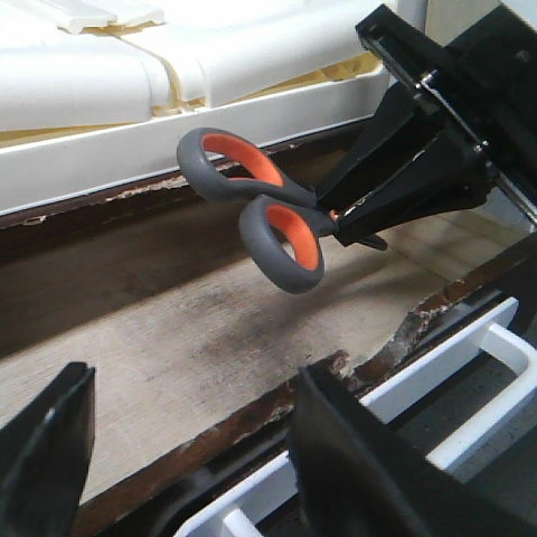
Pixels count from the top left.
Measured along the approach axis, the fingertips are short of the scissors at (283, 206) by 12.5 centimeters.
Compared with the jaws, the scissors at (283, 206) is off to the right.
